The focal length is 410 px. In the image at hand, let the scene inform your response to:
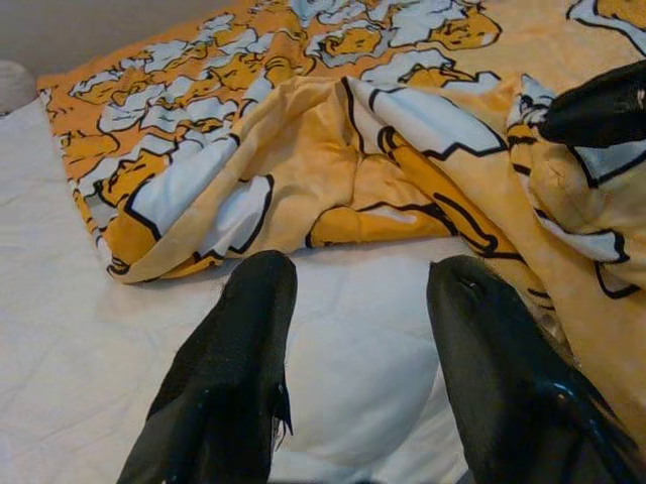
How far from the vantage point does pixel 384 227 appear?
36.1 cm

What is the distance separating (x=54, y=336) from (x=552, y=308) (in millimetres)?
456

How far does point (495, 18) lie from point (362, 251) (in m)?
0.51

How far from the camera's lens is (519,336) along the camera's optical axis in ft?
0.22

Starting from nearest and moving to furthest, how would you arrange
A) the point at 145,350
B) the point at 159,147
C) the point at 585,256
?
the point at 585,256 < the point at 145,350 < the point at 159,147

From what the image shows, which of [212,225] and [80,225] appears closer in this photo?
[212,225]

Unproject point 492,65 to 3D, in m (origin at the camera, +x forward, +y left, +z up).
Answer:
(0.543, -0.220, 0.236)

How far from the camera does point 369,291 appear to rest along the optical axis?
34.7 centimetres

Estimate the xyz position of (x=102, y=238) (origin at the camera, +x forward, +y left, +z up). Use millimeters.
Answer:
(479, 262, 5)

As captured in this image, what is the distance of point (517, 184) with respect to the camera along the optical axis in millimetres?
315

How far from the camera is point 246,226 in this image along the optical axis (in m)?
0.37

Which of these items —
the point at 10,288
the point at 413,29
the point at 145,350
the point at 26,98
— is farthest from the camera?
the point at 26,98

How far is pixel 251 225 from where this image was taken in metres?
0.37

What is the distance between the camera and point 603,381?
0.34 m

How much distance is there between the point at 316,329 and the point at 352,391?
56 mm

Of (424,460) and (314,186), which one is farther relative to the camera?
(314,186)

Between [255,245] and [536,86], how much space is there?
0.976ft

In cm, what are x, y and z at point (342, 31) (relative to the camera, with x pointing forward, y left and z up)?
(78.9, -3.1, 40.7)

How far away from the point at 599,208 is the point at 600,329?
0.341 ft

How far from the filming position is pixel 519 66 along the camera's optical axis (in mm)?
525

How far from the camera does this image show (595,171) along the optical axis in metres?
0.26

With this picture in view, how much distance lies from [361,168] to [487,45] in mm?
335

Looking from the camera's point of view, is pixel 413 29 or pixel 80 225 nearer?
pixel 80 225
